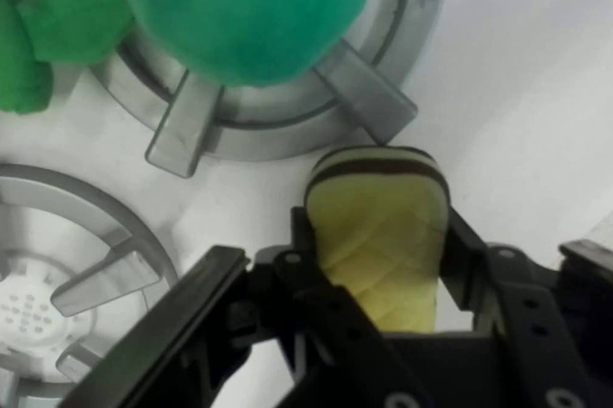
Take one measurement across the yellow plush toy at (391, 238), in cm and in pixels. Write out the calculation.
Physical size: about 4.3 cm
Edges: (313, 230), (444, 245)
Size in the image = sqrt((444 - 313)^2 + (245 - 230)^2) = 132 px
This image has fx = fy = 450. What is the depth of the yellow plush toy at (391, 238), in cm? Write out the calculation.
Distance = focal length * physical size / size in the image = 450 * 4.3 / 132 = 14.7 cm
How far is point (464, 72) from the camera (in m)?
0.163
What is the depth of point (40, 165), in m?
0.180
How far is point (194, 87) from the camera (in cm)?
15.5
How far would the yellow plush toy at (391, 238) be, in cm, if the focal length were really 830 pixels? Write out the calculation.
Distance = focal length * physical size / size in the image = 830 * 4.3 / 132 = 27.0 cm
